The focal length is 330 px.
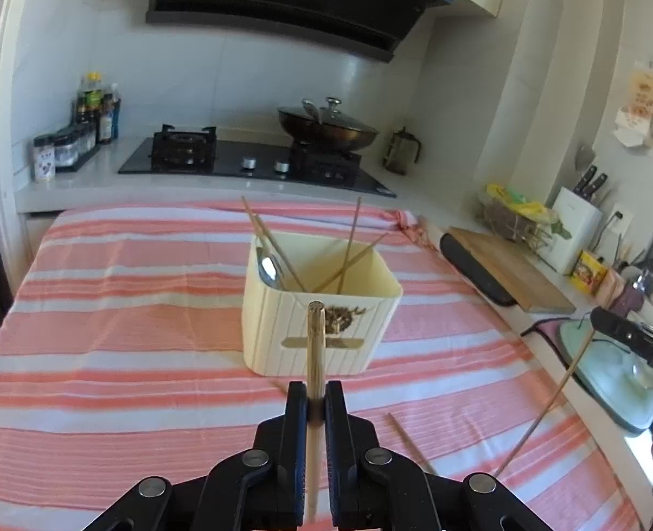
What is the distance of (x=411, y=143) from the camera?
4.080 feet

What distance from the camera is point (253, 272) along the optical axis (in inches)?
13.91

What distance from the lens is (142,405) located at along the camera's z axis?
0.286m

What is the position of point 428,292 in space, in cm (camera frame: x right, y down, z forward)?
(20.0, 5.0, 63.5)

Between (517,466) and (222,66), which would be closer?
(517,466)

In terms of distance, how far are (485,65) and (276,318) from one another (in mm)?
1109

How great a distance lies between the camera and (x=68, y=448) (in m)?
0.213

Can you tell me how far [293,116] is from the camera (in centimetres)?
89.3

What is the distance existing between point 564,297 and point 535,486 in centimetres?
50.6

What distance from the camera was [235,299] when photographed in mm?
474

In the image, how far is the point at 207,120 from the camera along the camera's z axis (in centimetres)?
110.6

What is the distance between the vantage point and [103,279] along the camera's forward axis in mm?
432

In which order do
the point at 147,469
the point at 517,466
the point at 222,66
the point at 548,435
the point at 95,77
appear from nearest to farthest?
the point at 147,469
the point at 517,466
the point at 548,435
the point at 95,77
the point at 222,66

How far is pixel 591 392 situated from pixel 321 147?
0.902 meters

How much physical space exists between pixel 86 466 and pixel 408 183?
1220mm

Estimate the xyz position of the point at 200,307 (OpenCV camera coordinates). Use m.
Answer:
(-0.175, 0.055, 0.440)

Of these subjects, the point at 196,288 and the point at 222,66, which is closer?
the point at 196,288

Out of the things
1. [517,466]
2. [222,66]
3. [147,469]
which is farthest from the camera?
[222,66]

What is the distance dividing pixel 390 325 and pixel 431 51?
4.040 ft

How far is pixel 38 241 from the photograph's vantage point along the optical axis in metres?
0.576

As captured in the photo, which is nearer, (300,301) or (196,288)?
(300,301)

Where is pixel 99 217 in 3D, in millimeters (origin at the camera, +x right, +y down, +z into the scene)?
(-456, -111, 564)

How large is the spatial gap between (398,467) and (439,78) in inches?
54.78
